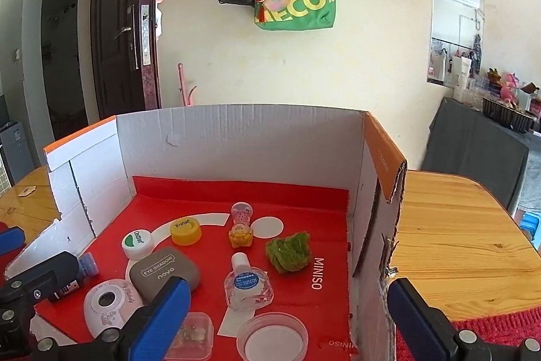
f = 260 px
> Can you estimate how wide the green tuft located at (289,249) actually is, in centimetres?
3.2 centimetres.
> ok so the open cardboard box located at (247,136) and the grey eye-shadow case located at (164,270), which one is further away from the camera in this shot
The open cardboard box.
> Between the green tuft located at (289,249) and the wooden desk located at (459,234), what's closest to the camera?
The green tuft.
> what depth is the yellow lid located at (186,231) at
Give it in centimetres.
22.3 centimetres.
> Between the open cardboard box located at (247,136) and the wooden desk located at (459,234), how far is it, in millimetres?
250 millimetres.
